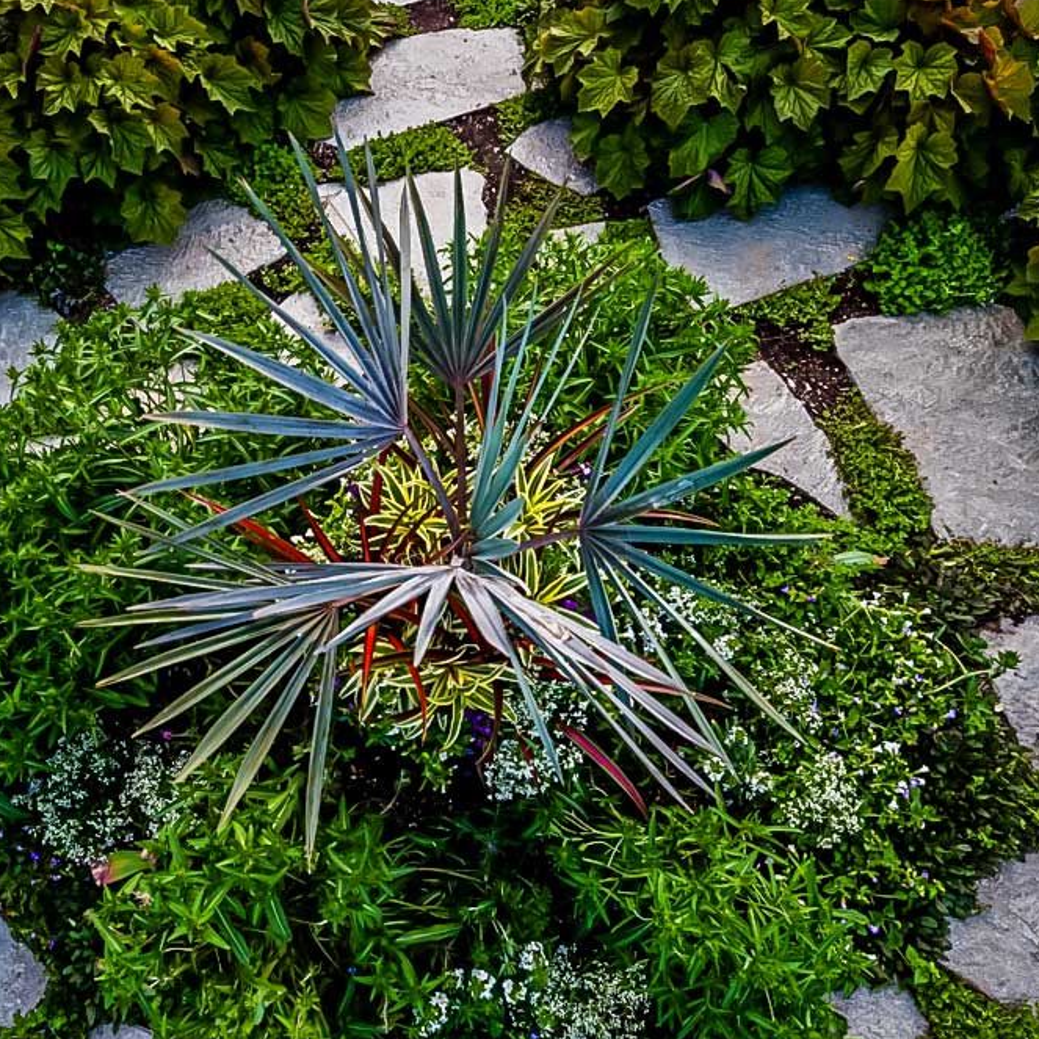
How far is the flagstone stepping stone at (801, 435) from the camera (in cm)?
273.2
